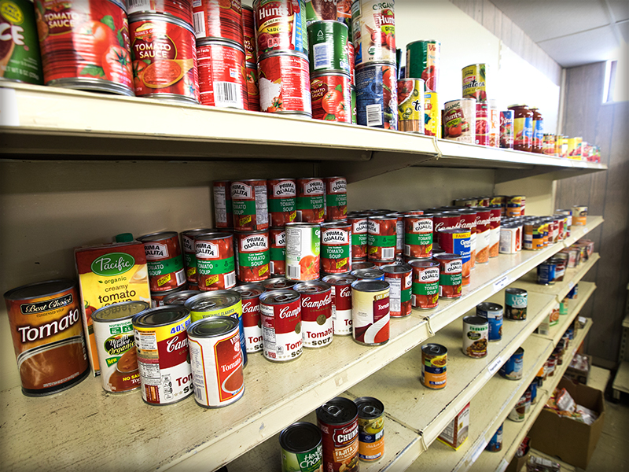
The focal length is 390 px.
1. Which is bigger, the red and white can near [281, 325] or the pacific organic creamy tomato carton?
The pacific organic creamy tomato carton.
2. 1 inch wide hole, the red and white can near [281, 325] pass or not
No.
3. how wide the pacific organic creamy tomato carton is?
4.4 inches.
